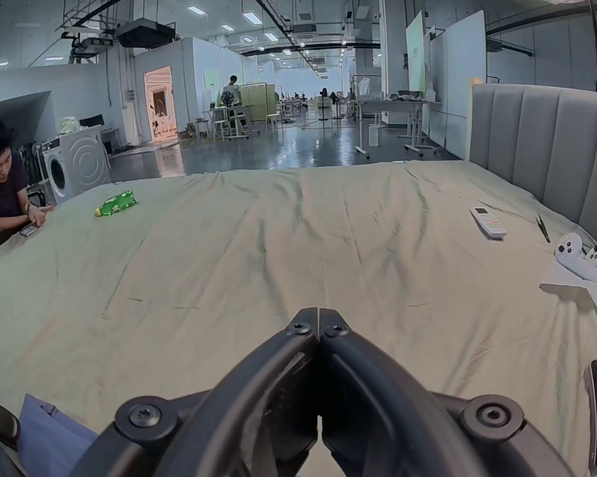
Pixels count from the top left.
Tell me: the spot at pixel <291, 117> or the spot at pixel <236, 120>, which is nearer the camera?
the spot at pixel <236, 120>
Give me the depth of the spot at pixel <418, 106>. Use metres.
2.82 m
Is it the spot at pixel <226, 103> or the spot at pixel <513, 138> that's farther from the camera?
the spot at pixel <226, 103>
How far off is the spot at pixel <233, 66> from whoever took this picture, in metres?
6.05 m
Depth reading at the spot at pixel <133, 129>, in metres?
6.07 m
